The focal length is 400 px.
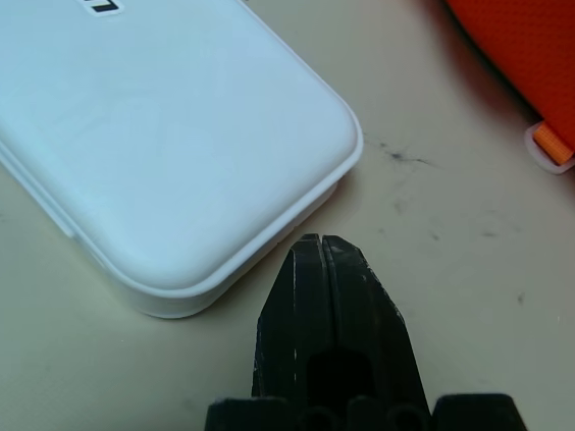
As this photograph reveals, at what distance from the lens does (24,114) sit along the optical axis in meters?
0.096

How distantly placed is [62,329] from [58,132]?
5.0 cm

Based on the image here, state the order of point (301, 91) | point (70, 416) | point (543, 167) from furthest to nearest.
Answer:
1. point (543, 167)
2. point (301, 91)
3. point (70, 416)

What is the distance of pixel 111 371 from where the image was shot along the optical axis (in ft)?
0.329

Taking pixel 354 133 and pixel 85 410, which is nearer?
pixel 85 410

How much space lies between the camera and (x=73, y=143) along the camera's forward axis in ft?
0.317

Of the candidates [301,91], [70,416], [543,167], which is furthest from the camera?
[543,167]

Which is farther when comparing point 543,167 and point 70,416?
point 543,167

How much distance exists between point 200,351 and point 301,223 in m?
0.053

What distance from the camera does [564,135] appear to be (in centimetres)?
18.2

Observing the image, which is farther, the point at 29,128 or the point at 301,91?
the point at 301,91

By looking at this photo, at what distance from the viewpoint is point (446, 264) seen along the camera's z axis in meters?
0.148

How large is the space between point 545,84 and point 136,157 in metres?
0.173

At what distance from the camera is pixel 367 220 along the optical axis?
14.6cm

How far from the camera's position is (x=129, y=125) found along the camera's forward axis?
102 millimetres

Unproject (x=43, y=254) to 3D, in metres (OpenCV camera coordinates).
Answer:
(-0.067, 0.011, 0.109)

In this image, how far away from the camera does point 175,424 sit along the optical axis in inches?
3.95

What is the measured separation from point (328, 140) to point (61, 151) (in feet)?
0.244

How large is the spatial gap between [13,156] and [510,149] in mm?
194

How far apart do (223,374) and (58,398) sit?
0.040 metres

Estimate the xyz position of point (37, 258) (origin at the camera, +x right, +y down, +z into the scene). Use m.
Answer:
(-0.068, 0.012, 0.109)

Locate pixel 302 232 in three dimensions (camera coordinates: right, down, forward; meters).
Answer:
(0.005, 0.006, 0.136)

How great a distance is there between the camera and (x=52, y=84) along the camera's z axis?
0.100 metres
